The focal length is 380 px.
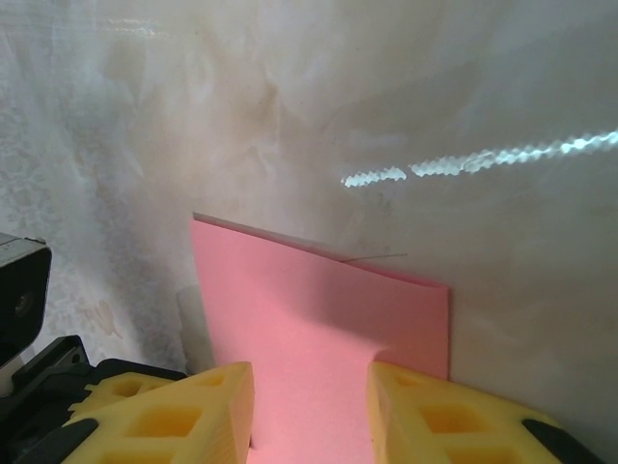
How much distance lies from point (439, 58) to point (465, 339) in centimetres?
5.0

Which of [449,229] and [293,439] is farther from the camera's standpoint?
[293,439]

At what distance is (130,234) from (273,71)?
11.9cm

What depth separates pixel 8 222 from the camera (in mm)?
406

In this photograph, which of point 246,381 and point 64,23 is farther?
point 64,23

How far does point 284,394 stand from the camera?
0.396 ft

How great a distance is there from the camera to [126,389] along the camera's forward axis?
15.0cm

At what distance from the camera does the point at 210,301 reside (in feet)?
0.452

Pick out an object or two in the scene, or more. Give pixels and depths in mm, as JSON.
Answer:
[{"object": "paper", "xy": [309, 309], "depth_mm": 101}]

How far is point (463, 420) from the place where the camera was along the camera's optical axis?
0.070m

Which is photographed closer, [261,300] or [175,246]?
[261,300]

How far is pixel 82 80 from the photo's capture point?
0.162m

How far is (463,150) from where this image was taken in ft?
0.205

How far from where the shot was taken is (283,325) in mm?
111

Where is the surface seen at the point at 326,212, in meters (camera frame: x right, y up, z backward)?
(0.004, 0.005, -0.087)

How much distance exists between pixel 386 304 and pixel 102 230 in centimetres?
17.1

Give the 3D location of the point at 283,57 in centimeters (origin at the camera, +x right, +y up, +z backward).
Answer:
(-0.6, 3.9, -8.3)
